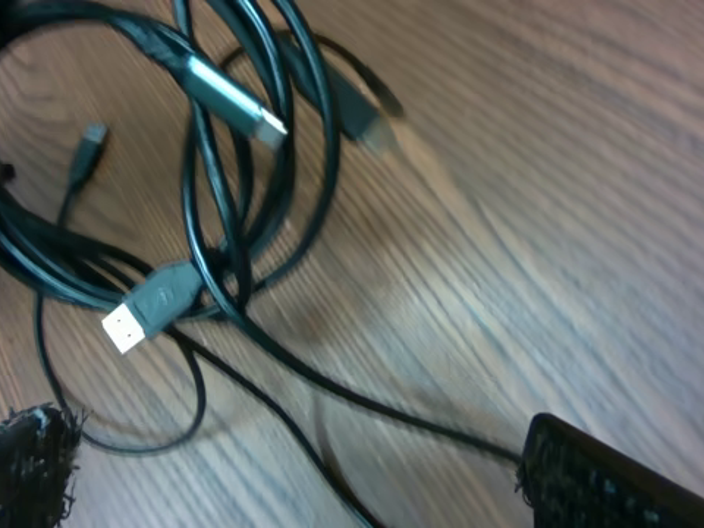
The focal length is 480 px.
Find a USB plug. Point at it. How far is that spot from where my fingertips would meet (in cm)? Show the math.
Where the fingertips would meet: at (304, 436), depth ≈ 9.5 cm
USB plug: at (160, 299), depth ≈ 15.1 cm
Forward = object depth - fingertip depth = 15.1 - 9.5 = 5.6 cm
Right of the fingertips ≈ -4.6 cm
Down from the fingertips ≈ -2.3 cm
Total distance = sqrt(forward^2 + right^2 + down^2) = sqrt(5.6^2 + (-4.6)^2 + (-2.3)^2) = 7.6 cm
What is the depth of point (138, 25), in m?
0.12
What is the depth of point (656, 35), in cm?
22.6
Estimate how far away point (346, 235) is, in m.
0.25
